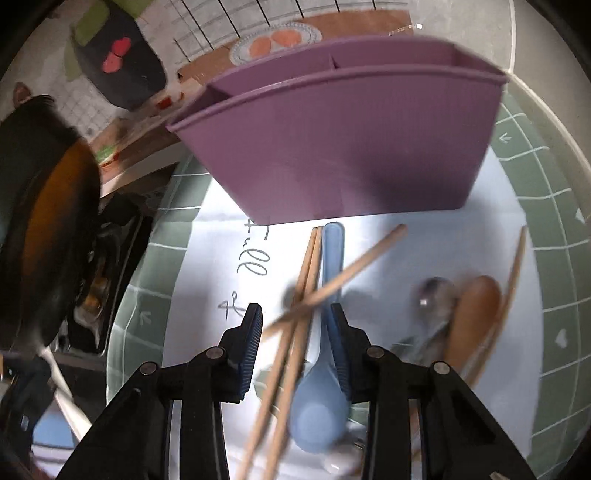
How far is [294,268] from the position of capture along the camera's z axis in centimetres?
16.0

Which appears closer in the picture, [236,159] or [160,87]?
[236,159]

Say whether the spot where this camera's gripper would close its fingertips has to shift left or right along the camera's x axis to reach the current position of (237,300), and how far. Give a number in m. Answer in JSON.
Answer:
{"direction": "left", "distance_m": 0.044}

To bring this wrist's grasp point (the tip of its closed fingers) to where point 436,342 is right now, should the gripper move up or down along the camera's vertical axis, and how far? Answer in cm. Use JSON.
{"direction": "down", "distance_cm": 1.8}

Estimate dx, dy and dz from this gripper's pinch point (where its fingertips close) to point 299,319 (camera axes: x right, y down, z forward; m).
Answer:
(0.002, 0.006, 0.009)

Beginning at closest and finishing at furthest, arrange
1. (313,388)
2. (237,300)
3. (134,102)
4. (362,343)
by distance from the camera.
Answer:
(362,343)
(313,388)
(237,300)
(134,102)

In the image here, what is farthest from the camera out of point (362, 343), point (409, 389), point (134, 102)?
point (134, 102)

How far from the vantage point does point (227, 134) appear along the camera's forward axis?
0.10 meters

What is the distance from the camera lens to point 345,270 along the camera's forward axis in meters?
0.15

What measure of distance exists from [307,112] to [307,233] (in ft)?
0.31

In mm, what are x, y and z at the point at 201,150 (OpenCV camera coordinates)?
(-55, -59, 116)

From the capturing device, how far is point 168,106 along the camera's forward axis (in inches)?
10.87

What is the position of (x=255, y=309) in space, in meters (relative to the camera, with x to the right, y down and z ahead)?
(-0.019, 0.029, 0.108)

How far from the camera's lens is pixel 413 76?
0.210 ft

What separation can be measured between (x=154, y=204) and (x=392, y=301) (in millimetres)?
292

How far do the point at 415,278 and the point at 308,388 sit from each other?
9.3 cm

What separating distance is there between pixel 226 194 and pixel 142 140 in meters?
0.31

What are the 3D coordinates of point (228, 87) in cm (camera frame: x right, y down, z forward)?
(-5.2, -12.9, 13.9)

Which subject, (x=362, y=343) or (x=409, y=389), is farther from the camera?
(x=362, y=343)

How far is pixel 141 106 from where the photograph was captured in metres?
0.27

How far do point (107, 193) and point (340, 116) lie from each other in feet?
1.89

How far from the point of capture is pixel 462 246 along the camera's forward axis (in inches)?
4.95

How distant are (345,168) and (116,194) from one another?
284 mm

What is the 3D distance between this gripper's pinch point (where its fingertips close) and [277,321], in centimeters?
2.1

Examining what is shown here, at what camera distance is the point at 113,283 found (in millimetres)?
221

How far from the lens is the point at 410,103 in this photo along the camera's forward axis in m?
0.08
